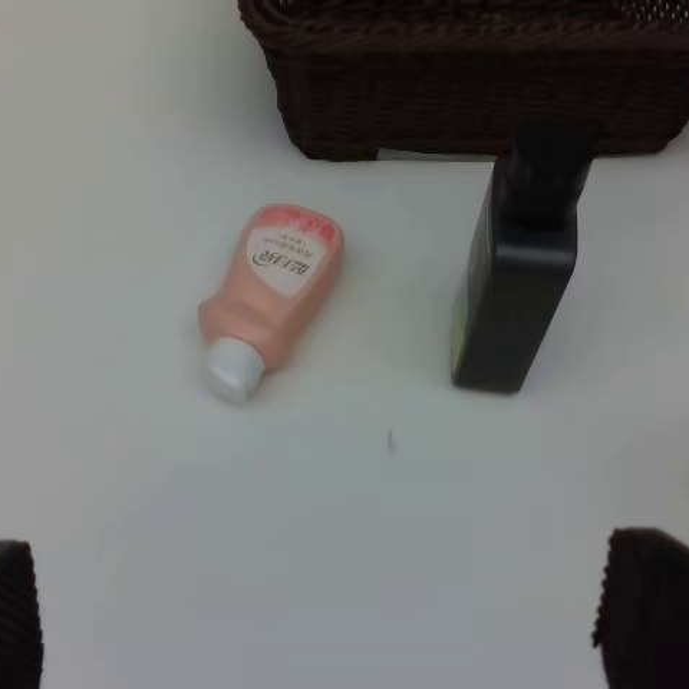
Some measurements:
If you want to line up with the small dark fleck at pixel (389, 441), is it a left or a right move?
right
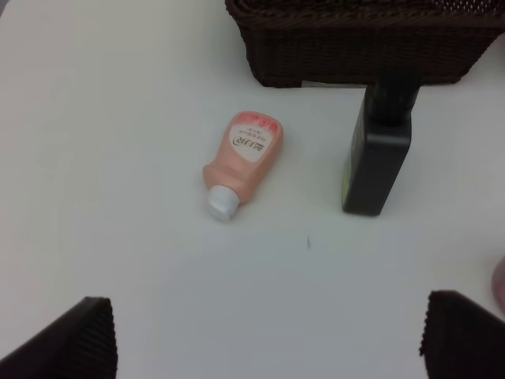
If you want to line up with the pink tube, is it a left or a right move?
left
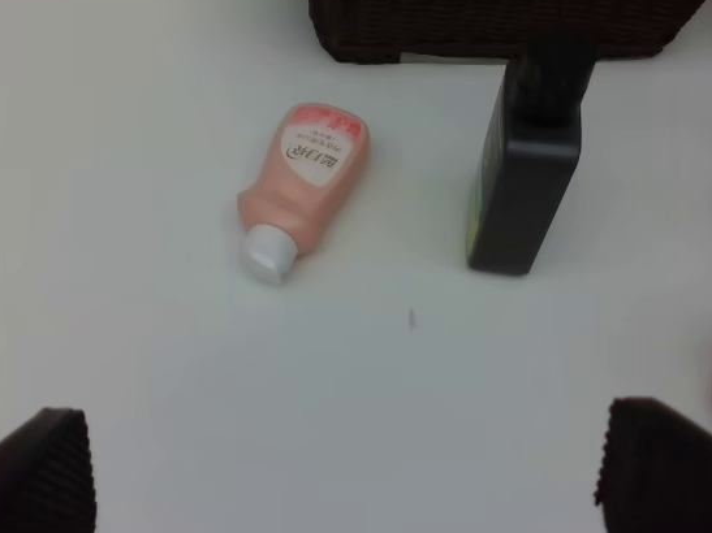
If you want to line up with the tube, is it a left or a right move?
left
